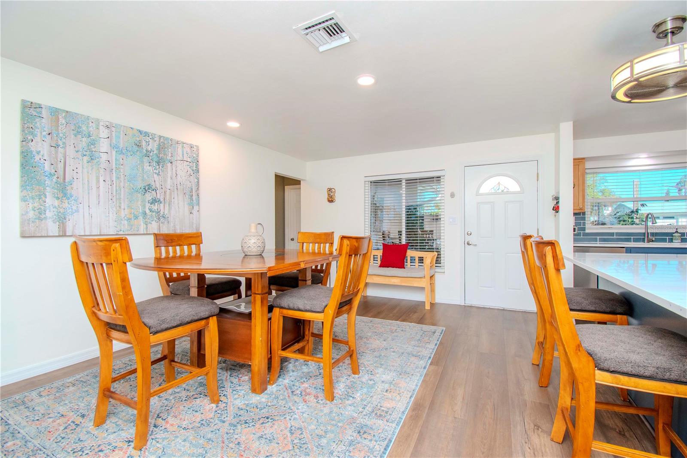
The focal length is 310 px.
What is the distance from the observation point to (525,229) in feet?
13.2

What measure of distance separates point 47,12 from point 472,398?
3.32 metres

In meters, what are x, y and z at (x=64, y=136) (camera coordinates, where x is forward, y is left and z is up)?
(2.39, 2.18, 0.72)

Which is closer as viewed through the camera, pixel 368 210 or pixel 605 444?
pixel 605 444

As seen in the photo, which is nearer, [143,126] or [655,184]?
[143,126]

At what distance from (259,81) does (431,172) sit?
291 centimetres

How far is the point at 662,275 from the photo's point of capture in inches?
55.9

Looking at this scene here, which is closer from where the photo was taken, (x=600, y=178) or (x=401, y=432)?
(x=401, y=432)

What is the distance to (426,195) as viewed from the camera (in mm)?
4637

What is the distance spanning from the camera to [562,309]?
1232mm

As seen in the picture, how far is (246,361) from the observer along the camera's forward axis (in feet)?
6.54

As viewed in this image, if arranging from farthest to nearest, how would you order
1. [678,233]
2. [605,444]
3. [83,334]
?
[678,233], [83,334], [605,444]

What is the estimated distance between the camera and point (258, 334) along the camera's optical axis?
1.88 metres

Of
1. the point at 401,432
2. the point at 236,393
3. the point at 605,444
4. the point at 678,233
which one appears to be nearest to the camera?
the point at 605,444

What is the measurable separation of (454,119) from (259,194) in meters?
2.70

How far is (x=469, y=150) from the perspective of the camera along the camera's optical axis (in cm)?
430

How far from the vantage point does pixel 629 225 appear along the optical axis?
168 inches

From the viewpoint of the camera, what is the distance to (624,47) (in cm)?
200

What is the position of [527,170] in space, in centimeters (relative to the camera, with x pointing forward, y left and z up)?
(400, -240, 76)

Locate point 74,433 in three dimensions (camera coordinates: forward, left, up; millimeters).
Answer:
(1562, 1369, -1040)

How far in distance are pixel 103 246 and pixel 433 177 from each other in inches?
162

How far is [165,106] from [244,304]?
7.01 feet

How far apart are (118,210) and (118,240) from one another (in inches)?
66.6
